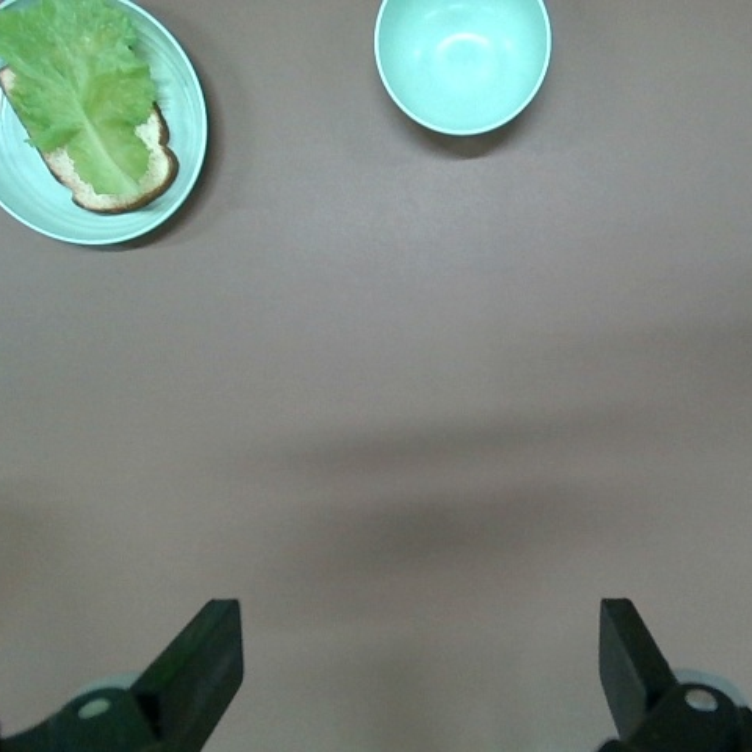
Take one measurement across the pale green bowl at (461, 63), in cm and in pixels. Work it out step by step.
Actual span ≈ 13.3 cm
Edge pixels: (378, 68), (547, 68)
Span in pixels = 547 − 378 = 169 px
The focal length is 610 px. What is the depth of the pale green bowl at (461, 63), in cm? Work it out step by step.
Distance from the camera = focal length × actual span ÷ span in pixels = 610 × 13.3 ÷ 169 = 48.0 cm
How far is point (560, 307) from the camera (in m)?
0.545
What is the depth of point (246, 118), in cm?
51.3
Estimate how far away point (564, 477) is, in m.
0.570
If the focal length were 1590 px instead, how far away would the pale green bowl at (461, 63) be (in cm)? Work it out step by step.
Distance from the camera = focal length × actual span ÷ span in pixels = 1590 × 13.3 ÷ 169 = 125.1 cm
